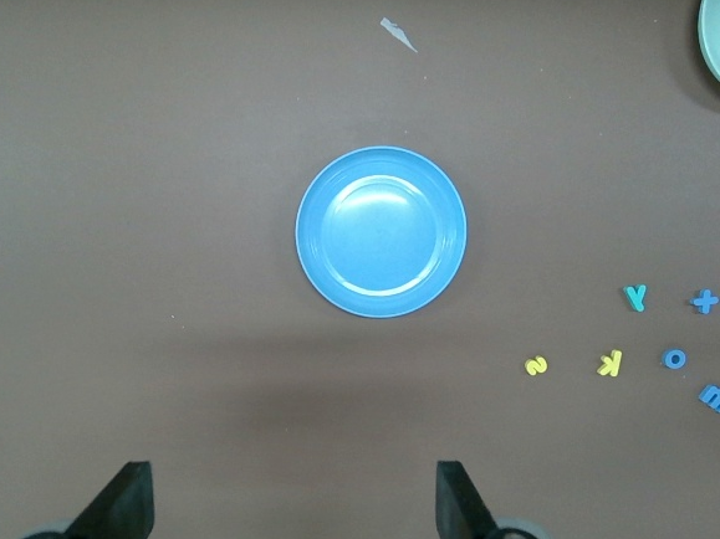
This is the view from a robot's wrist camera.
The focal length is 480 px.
- TCP delta to the blue plate near (381, 215): right by 7.5 cm / up by 11.4 cm / forward by 41.7 cm
